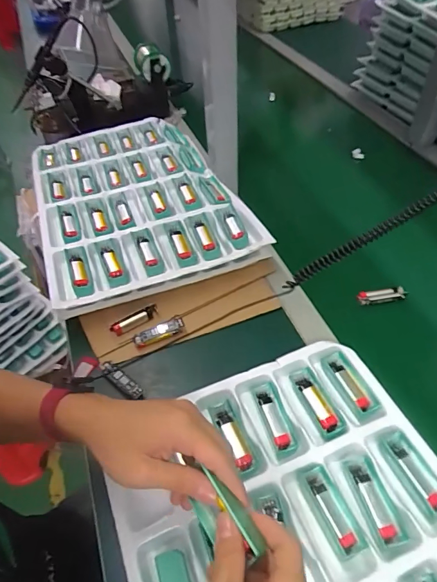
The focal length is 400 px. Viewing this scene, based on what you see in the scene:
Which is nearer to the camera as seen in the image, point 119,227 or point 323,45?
point 119,227

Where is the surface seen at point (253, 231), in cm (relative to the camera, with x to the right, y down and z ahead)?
(5.3, -9.0, 61.0)

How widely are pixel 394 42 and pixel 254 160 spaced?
826 millimetres

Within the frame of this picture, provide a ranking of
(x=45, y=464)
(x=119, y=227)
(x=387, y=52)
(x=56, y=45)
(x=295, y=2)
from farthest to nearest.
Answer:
(x=295, y=2) > (x=45, y=464) > (x=387, y=52) > (x=56, y=45) > (x=119, y=227)

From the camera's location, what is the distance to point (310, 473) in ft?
1.335

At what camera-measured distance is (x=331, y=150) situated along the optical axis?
57.86 inches

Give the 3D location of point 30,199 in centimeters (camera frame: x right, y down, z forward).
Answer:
(-34.9, -17.0, 74.5)

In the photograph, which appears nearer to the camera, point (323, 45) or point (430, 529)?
point (430, 529)

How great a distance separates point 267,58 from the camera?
1303 mm

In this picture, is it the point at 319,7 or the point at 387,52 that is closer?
the point at 387,52

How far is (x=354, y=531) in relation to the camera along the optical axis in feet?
1.225

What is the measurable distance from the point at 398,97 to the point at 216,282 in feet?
2.218

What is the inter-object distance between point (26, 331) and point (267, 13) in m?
1.225

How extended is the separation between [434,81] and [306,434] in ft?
2.413

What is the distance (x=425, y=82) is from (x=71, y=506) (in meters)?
0.976

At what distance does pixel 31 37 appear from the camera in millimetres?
1383

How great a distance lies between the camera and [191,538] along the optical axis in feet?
1.222

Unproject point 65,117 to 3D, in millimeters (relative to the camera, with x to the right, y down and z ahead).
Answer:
(-321, -364, 843)

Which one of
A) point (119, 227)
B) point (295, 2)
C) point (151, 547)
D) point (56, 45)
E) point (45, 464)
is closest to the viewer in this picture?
point (151, 547)

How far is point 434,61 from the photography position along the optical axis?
75.7 cm

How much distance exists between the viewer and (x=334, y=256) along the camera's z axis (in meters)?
0.277

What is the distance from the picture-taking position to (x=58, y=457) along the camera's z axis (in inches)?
43.88

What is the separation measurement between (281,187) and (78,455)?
125.3 cm
